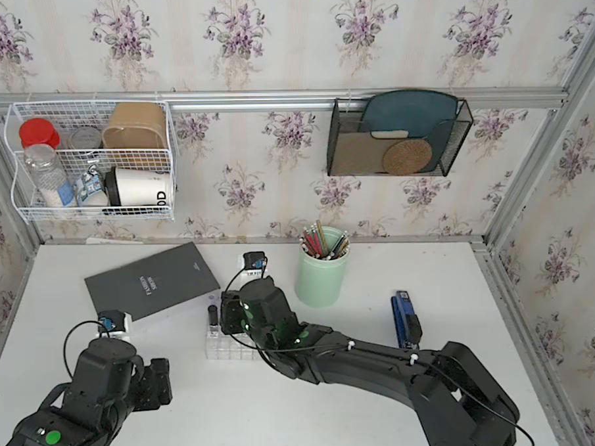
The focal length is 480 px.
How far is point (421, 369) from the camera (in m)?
0.545
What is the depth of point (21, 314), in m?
1.101
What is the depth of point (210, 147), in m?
1.080
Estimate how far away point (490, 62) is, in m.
0.937
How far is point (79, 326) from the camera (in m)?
0.612
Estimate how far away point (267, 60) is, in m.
0.935
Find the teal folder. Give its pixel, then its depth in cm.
(417, 114), 94.4 cm
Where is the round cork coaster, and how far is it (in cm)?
(402, 158), 99.4 cm
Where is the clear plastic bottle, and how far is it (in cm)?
(48, 179), 92.9 cm
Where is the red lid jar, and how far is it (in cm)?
(32, 131), 93.0 cm
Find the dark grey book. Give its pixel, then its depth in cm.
(100, 286), 109.6 cm
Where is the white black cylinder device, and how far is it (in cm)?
(124, 186), 94.1 cm
